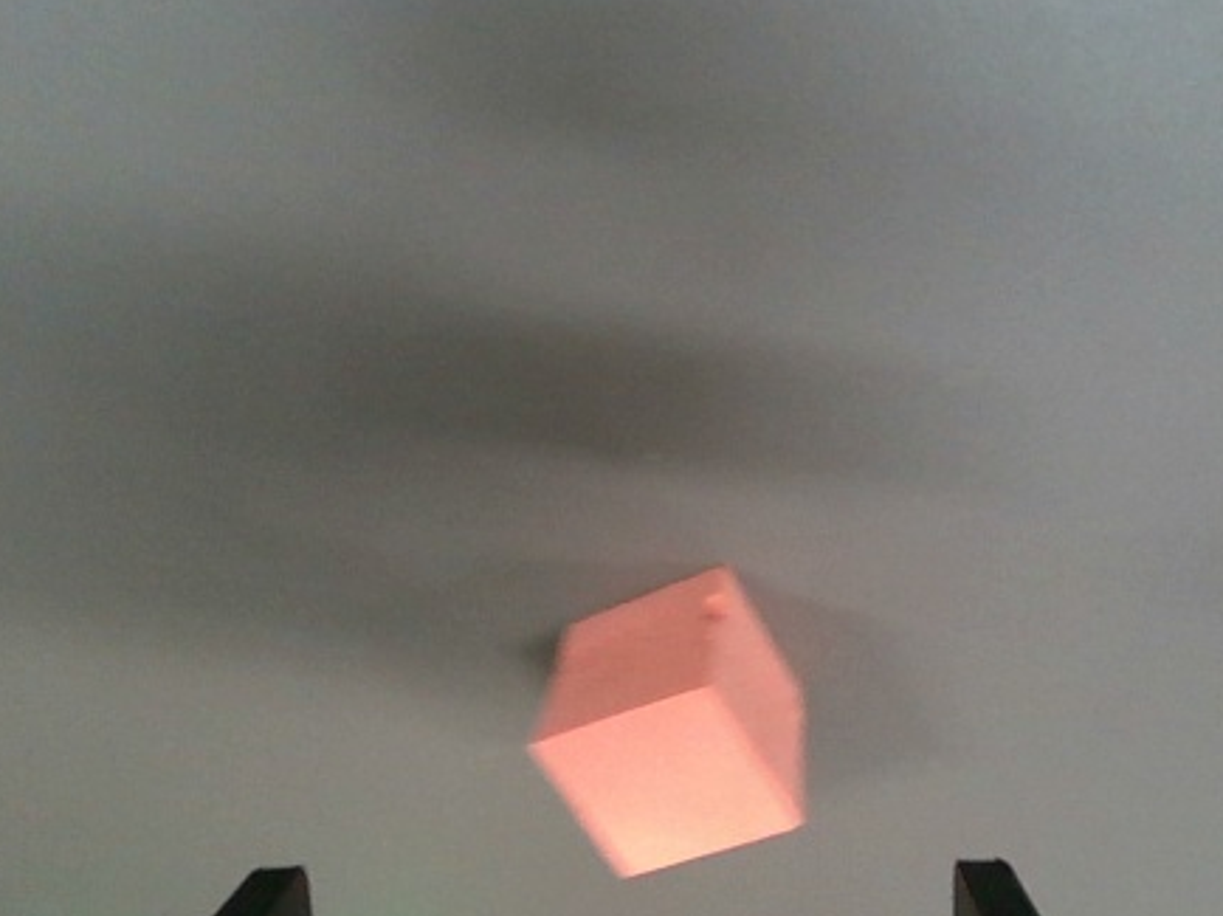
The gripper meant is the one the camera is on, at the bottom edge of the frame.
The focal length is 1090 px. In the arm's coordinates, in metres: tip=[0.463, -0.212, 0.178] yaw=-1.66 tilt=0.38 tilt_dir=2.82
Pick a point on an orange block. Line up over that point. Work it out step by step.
Orange block: pixel (666, 739)
Going straight down, the gripper lands at: (723, 394)
Offset right in the image ~ -0.012 m
Offset up in the image ~ -0.081 m
Image right, in the arm's axes = (cos(yaw), sin(yaw)) = (cos(-1.66), sin(-1.66)) = (-0.089, -0.996)
Image up, in the arm's axes = (-sin(yaw), cos(yaw)) = (0.996, -0.089)
Move = offset right * image right + offset up * image up = -0.012 * (-0.089, -0.996) + (-0.081) * (0.996, -0.089) = (-0.080, 0.019) m
Goal = tip + move = (0.463, -0.212) + (-0.080, 0.019) = (0.383, -0.193) m
Distance to move = sqrt((-0.080)**2 + 0.019**2) = 0.082 m
Lined up before moving (within 0.02 m)? 0.082 >= 0.02, so no
